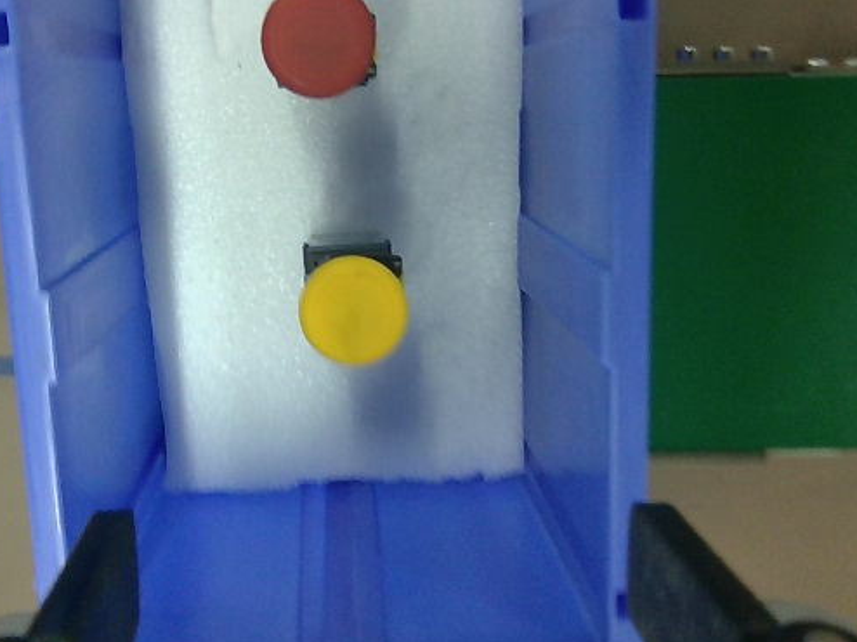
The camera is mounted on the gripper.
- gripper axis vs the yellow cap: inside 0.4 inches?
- no
